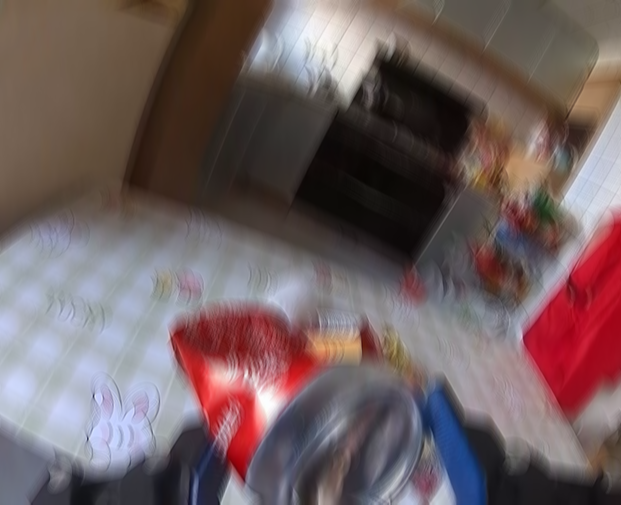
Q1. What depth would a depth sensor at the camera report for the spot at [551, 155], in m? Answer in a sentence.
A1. The z-distance from the camera to the spot at [551, 155] is 1.78 m.

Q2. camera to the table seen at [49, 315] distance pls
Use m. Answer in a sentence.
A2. The camera sees the table seen at [49, 315] at a depth of 0.34 m.

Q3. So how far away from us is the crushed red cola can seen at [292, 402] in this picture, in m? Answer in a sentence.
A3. The crushed red cola can seen at [292, 402] sits 0.08 m from the camera.

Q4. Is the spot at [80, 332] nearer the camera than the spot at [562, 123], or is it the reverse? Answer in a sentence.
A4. Of the spot at [80, 332] and the spot at [562, 123], the shallower in depth is the spot at [80, 332].

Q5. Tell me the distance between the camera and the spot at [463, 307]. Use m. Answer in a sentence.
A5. The range from the camera to the spot at [463, 307] is 1.50 m.

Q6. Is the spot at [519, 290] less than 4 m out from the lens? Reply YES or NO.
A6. YES

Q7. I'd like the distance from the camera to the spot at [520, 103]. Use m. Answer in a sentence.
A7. The distance between the camera and the spot at [520, 103] comes out to 2.26 m.

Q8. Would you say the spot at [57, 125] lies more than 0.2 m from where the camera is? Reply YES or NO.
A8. YES

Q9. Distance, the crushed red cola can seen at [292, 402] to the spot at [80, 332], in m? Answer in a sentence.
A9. The distance from the crushed red cola can seen at [292, 402] to the spot at [80, 332] is 0.38 m.

